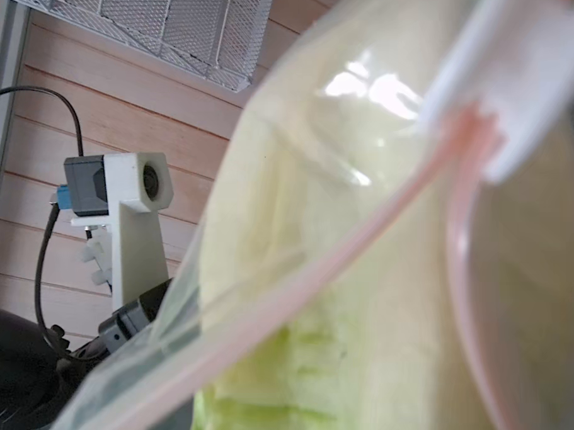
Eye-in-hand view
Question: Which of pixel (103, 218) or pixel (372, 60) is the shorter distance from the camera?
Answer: pixel (372, 60)

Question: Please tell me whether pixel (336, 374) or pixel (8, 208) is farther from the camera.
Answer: pixel (8, 208)

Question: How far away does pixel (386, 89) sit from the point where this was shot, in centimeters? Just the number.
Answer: 5.4

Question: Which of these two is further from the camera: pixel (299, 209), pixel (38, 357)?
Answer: pixel (38, 357)

